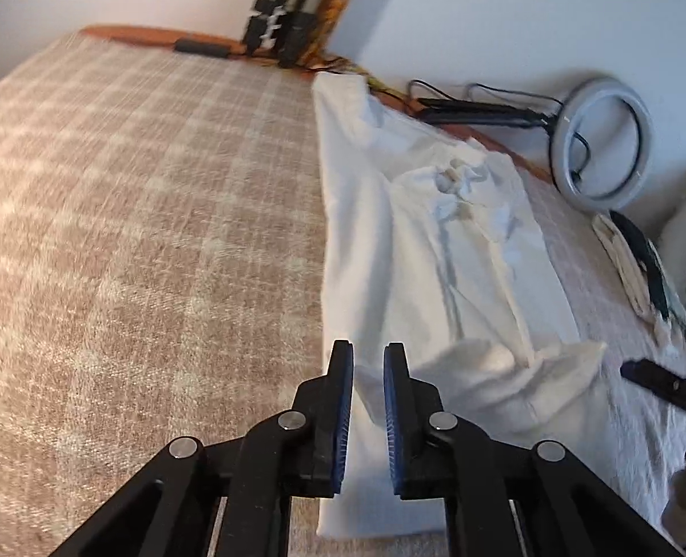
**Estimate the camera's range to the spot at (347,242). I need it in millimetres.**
about 212 millimetres

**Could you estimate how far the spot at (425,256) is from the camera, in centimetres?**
about 22.5 centimetres

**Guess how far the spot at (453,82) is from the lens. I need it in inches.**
about 17.1 inches

